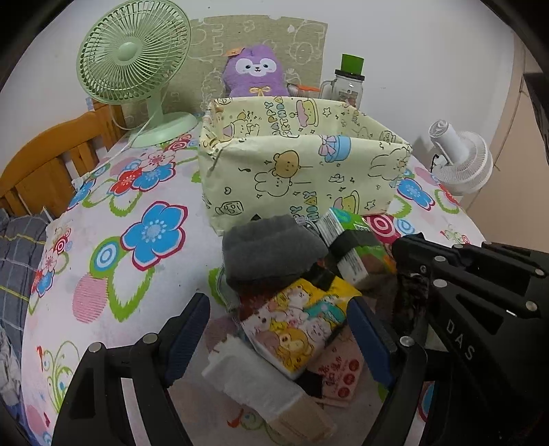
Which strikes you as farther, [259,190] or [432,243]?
[259,190]

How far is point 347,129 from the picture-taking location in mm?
258

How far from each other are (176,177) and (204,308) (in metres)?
0.232

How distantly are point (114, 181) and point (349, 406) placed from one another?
1.385 feet

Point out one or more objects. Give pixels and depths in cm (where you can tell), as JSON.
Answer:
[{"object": "grey folded cloth", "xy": [268, 250], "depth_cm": 16.0}, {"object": "pink pack", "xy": [336, 374], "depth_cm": 12.3}, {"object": "wooden chair", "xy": [51, 161]}, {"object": "green lid", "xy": [352, 64]}, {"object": "white pack", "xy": [261, 388], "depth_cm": 10.8}, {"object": "green desk fan", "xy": [134, 65]}]

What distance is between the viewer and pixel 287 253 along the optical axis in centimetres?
15.9

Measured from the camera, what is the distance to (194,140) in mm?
352

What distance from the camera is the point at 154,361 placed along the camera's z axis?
0.197 feet

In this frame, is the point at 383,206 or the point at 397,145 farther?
the point at 383,206

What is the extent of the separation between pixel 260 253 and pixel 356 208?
0.118 meters

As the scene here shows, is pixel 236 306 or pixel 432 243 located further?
pixel 236 306

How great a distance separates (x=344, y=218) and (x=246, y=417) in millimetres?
177

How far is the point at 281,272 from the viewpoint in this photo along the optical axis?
6.05 inches

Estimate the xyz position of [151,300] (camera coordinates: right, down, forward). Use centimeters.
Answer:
(-11.0, 5.3, 15.7)

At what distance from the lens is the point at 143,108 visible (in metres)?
0.415

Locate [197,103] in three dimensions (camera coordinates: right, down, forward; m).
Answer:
(-0.214, -0.369, 0.456)

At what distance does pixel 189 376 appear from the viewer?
0.122 meters

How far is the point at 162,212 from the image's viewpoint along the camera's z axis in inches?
8.85
